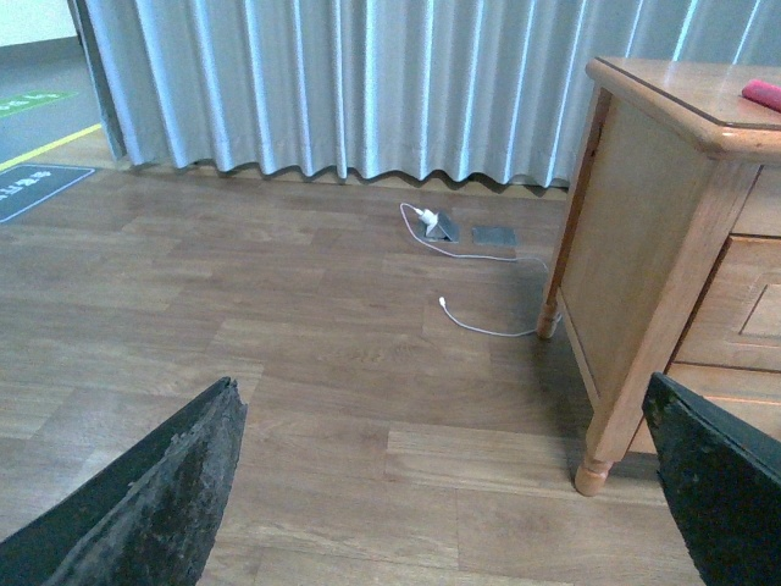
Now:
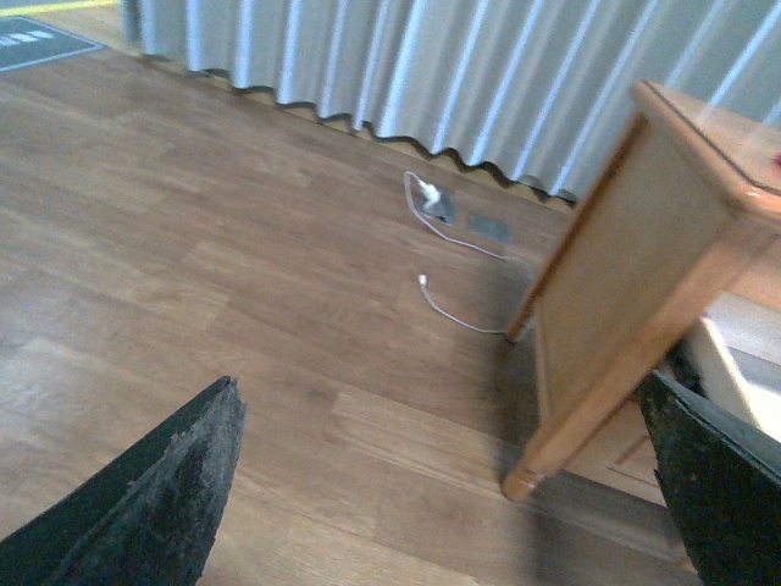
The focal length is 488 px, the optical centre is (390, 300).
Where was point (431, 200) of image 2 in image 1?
[431, 224]
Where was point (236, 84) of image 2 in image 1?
[222, 169]
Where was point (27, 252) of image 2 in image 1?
[69, 373]
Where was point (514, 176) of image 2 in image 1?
[504, 179]
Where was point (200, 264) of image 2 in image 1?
[229, 342]
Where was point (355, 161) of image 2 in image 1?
[350, 208]
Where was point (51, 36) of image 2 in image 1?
[50, 173]
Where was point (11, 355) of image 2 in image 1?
[76, 473]
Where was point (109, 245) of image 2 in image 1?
[141, 348]
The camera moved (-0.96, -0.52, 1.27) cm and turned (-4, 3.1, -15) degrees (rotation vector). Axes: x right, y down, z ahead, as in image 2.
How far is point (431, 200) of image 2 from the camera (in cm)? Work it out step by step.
Match in image 1: (431, 224)
Lens distortion: small
With the camera's turn undone = (431, 224) rotated by (4, -3.1, 15) degrees = (428, 199)
Shift in x = 428 − 431 = -3 px, too small to triangulate
Depth by eye ≈ 144.0 cm
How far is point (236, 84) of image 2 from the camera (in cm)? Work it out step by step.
Match in image 1: (222, 169)
Lens distortion: small
With the camera's turn undone = (222, 169) rotated by (4, -3.1, 15) degrees = (234, 85)
Shift in x = 234 − 236 = -2 px, too small to triangulate
Depth by eye ≈ 165.3 cm
